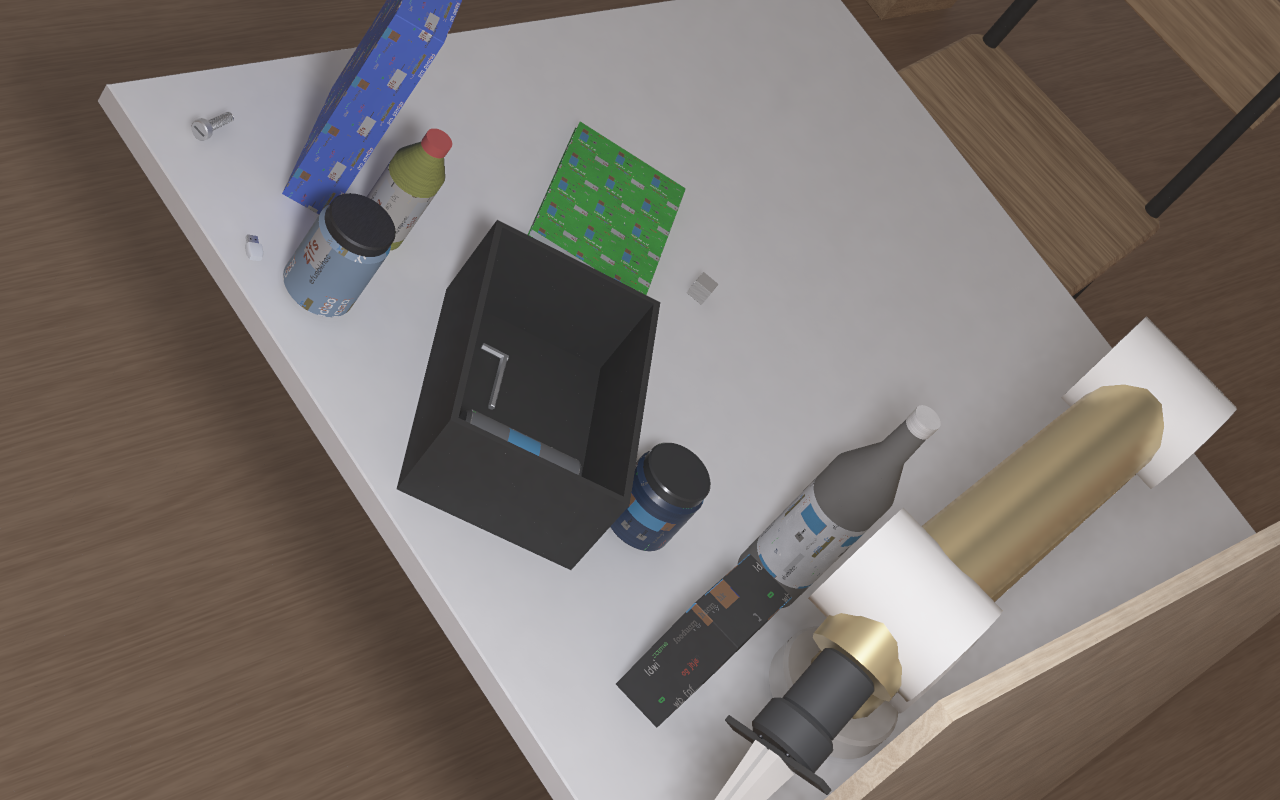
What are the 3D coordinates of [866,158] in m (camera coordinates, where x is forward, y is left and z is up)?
(3.175, -0.299, 0.319)

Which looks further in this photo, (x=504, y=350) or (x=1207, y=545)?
(x=1207, y=545)

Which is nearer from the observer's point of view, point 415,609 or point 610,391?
point 610,391

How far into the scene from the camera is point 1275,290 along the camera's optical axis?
484.4 centimetres

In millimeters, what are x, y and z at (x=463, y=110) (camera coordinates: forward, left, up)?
(2801, 206, 337)

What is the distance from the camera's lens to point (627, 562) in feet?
8.185

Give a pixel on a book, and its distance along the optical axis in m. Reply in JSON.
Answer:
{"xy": [608, 209], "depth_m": 2.809}

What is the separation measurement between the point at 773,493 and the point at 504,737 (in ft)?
2.115

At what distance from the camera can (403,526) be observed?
2.365 m

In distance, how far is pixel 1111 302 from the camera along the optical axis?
14.770 ft

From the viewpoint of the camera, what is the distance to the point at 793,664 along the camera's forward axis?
2479 mm

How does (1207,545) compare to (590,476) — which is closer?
(590,476)

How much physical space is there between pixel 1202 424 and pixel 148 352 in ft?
5.092

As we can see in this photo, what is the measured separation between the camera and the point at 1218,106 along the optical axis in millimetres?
5192

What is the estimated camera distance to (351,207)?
7.964 feet

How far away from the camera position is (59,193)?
3.294m

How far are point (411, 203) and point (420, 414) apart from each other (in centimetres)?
24.1

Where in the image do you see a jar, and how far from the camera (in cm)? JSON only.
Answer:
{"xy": [662, 496], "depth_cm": 245.2}

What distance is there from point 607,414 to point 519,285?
0.170 metres
